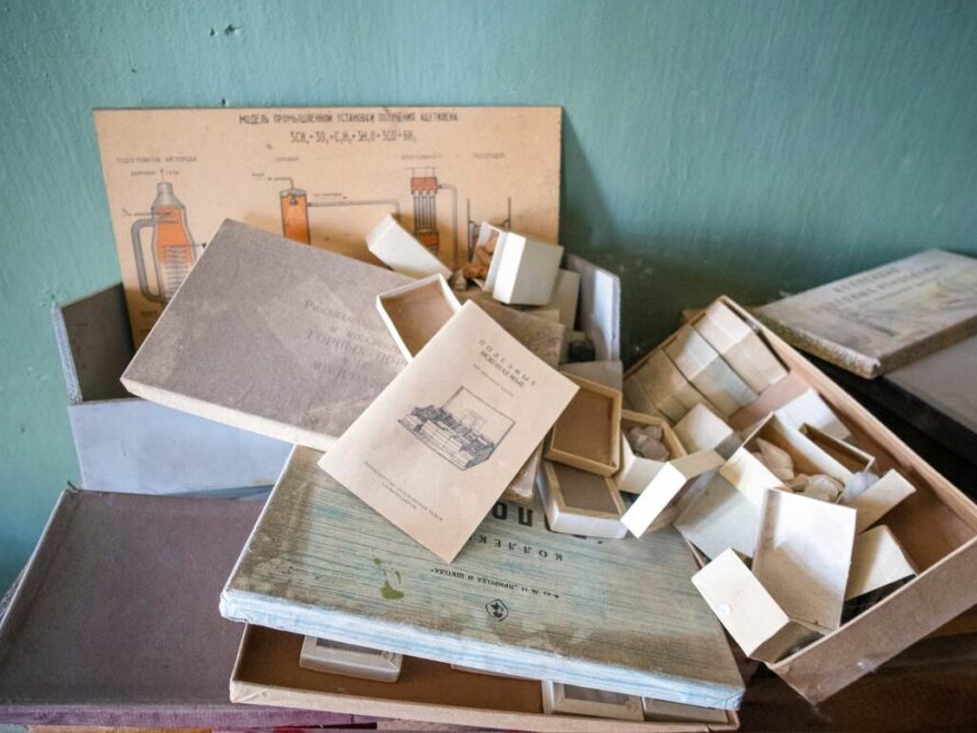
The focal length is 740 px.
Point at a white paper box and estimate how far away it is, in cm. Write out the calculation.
Position in the image: (805, 556)
Opposite edges: (794, 493), (820, 632)
Apparent span = sqrt((820 - 794)^2 + (632 - 493)^2) = 141 px
Real span ≈ 8.7 cm
Depth = focal length * real span / apparent span = 740 * 8.7 / 141 = 45.7 cm
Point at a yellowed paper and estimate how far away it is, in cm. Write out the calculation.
Position in the image: (320, 179)
Opposite edges: (109, 197), (556, 162)
Apparent span = sqrt((556 - 109)^2 + (197 - 162)^2) = 448 px
Real span ≈ 34.9 cm
Depth = focal length * real span / apparent span = 740 * 34.9 / 448 = 57.6 cm
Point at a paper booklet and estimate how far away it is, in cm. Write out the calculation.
Position in the image: (450, 432)
Opposite edges: (377, 511), (524, 347)
Apparent span = sqrt((524 - 377)^2 + (511 - 347)^2) = 220 px
Real span ≈ 14.2 cm
Depth = focal length * real span / apparent span = 740 * 14.2 / 220 = 47.8 cm
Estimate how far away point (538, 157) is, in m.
0.605
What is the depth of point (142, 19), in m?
0.507
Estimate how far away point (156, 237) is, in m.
0.566
